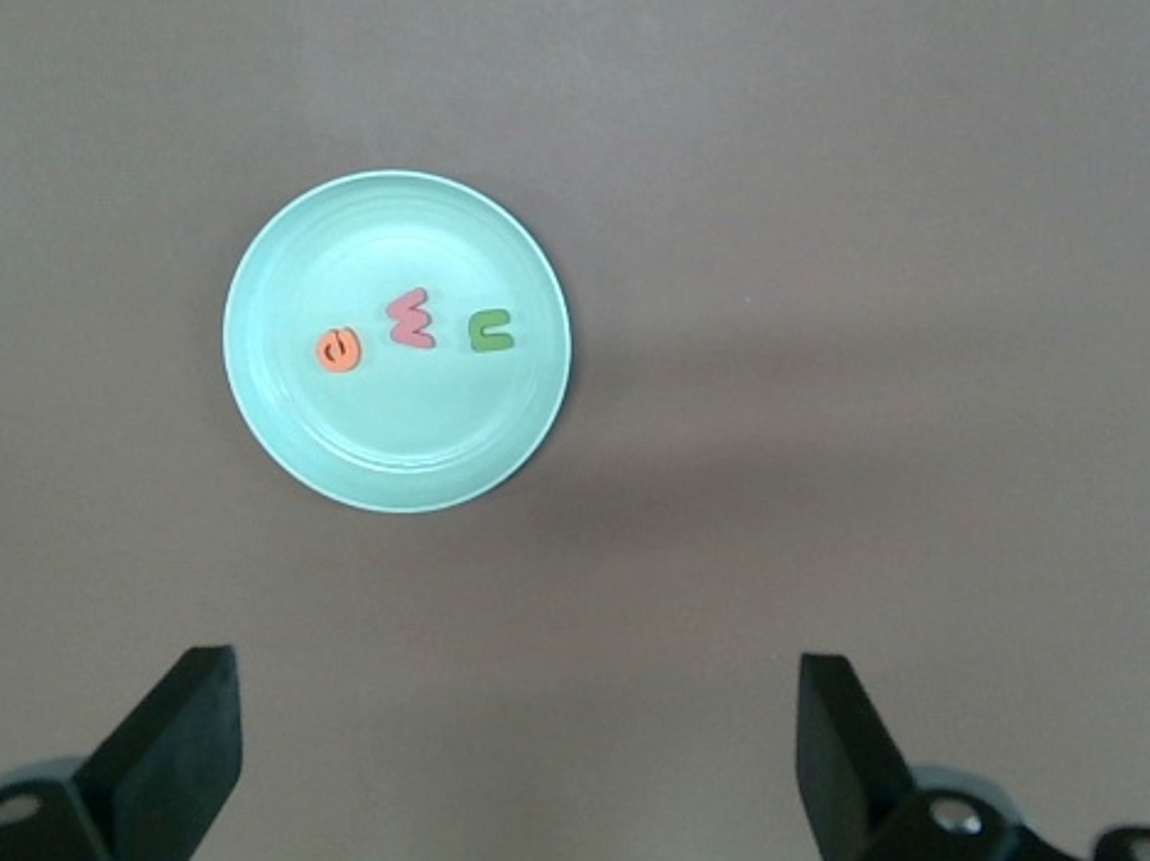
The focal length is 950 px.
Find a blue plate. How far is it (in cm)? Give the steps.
Position in the image: (396, 312)
Edges: (224, 342), (570, 342)
Apparent size = 570 - 224 = 346 px
True size: about 19.8 cm
Distance = focal length * true size / apparent size = 950 * 19.8 / 346 = 54.4 cm
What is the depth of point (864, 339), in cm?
55.8
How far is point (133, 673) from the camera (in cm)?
60.0
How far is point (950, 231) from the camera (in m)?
0.547
